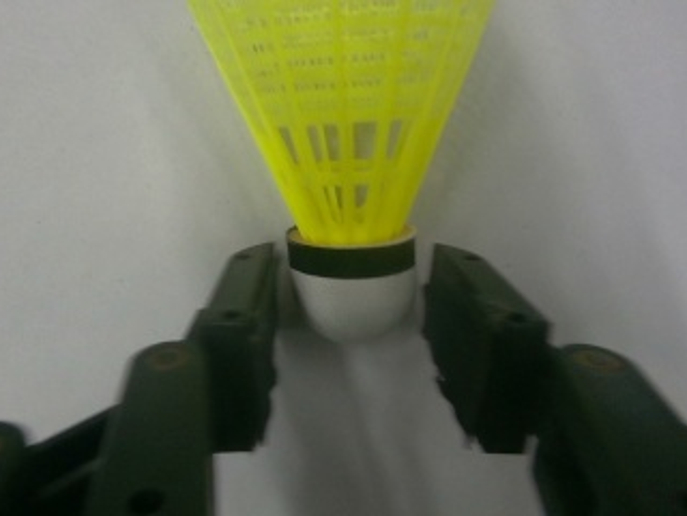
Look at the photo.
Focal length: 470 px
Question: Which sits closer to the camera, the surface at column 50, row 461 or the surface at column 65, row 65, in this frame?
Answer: the surface at column 50, row 461

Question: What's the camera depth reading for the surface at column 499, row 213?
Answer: approx. 12.0 centimeters

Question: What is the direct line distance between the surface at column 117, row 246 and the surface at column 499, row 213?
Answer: approx. 9.4 centimeters

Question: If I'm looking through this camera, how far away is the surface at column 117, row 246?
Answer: approx. 10.7 centimeters

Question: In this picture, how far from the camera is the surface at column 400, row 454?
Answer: approx. 11.6 centimeters

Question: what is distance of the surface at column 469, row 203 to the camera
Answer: approx. 11.9 centimeters

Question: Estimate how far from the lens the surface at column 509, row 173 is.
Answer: approx. 12.1 centimeters

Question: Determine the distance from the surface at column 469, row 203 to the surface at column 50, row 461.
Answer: approx. 10.1 centimeters

